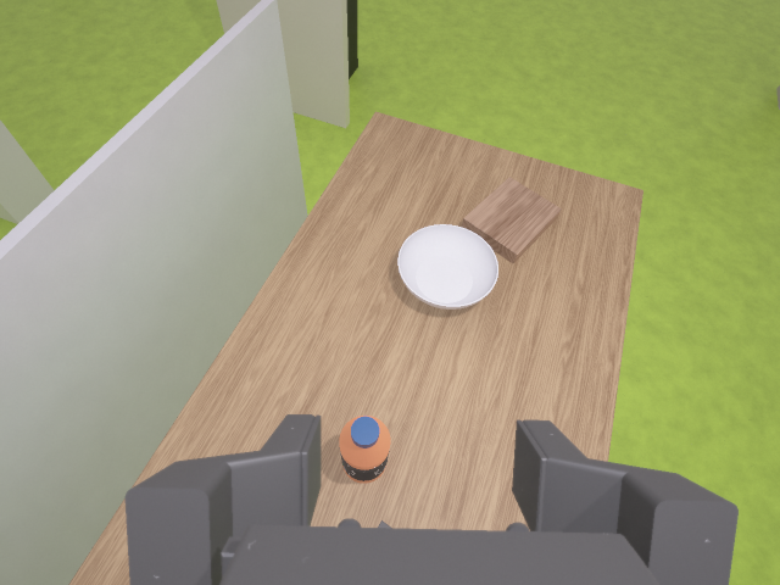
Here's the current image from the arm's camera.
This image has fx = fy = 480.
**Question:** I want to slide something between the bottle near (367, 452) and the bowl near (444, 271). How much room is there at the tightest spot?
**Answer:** 19.6cm.

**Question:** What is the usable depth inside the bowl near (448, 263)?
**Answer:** 4.2cm.

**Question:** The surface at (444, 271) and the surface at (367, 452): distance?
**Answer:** 34.4cm.

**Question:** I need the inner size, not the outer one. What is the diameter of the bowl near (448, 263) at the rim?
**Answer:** 14.8cm.

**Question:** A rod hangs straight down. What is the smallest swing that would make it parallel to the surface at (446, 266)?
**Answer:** 90 deg.

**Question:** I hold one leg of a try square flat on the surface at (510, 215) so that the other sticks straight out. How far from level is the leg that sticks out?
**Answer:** 90 deg.

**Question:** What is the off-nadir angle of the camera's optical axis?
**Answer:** 32 deg.

